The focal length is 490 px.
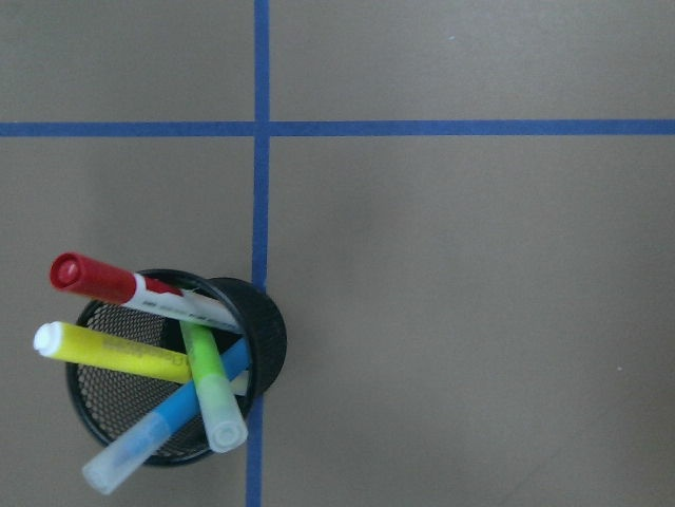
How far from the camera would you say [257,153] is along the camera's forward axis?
1.034 ft

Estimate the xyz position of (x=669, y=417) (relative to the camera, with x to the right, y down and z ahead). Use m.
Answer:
(0.203, 0.102, 0.296)

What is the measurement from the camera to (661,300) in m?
0.300

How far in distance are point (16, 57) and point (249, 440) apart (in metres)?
0.298

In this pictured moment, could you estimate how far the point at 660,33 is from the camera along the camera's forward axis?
1.013ft

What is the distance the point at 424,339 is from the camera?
1.000 ft

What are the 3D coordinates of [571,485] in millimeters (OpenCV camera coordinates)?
(143, 143, 296)

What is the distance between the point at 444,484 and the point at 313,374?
0.105 meters

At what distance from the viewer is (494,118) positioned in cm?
31.0

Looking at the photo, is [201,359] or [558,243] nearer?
[201,359]

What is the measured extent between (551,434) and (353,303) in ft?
0.476

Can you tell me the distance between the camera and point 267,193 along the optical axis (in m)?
0.313

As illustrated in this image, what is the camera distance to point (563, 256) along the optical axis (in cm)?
30.4

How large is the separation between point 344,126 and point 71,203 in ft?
0.609

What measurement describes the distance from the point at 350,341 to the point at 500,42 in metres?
0.214

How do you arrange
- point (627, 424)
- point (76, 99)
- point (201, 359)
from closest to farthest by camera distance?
1. point (201, 359)
2. point (627, 424)
3. point (76, 99)

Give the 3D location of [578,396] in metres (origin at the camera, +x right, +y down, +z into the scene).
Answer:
(0.148, 0.089, 0.299)

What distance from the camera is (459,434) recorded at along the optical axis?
0.987 feet

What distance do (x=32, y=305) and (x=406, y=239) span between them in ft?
0.809

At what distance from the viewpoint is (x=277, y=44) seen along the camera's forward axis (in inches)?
12.54

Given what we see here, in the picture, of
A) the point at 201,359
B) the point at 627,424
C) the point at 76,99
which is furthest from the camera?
the point at 76,99

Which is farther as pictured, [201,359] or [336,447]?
[336,447]
